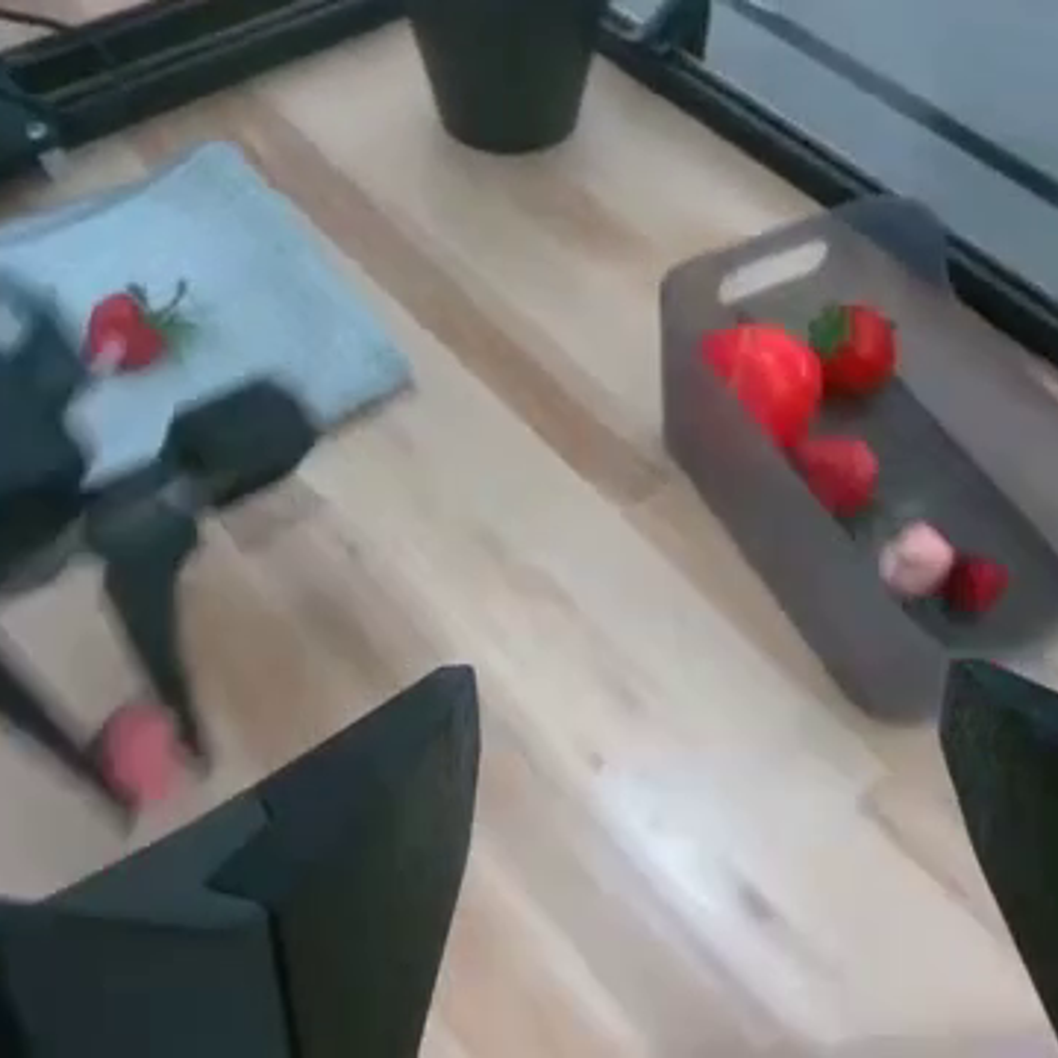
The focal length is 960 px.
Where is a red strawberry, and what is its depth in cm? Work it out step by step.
Location: (839, 465)
Endpoints: (808, 438), (871, 500)
Apparent span = sqrt((871 - 808)**2 + (500 - 438)**2) = 88 px
Physical span ~ 3.6 cm
Depth = focal length * physical span / apparent span = 960 * 3.6 / 88 = 39.3 cm
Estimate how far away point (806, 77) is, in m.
2.149
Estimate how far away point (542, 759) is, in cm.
35.3
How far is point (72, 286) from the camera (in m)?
0.451
